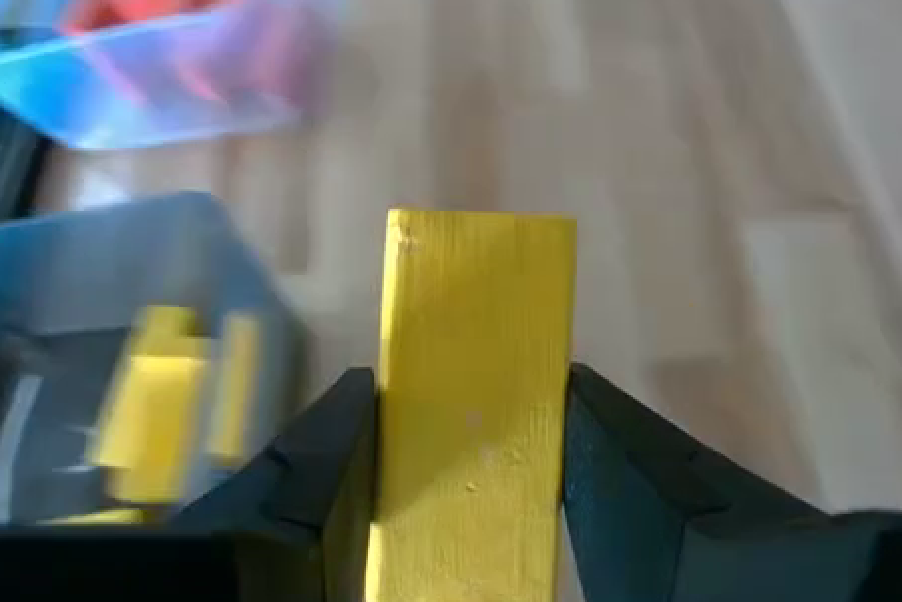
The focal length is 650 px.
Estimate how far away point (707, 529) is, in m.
0.06
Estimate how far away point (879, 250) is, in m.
0.22
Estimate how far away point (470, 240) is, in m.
0.10
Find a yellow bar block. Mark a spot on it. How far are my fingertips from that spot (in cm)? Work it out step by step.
Where the fingertips would meet: pixel (466, 401), depth ≈ 11.0 cm
Yellow bar block: pixel (227, 439), depth ≈ 20.0 cm
Ahead = object depth − fingertip depth = 20.0 − 11.0 = 9.0 cm
Right of the fingertips ≈ -6.6 cm
Down from the fingertips ≈ 2.8 cm
Straight-line distance = √(ahead² + right² + down²) = √(9.0² + (-6.6)² + 2.8²) = 11.5 cm
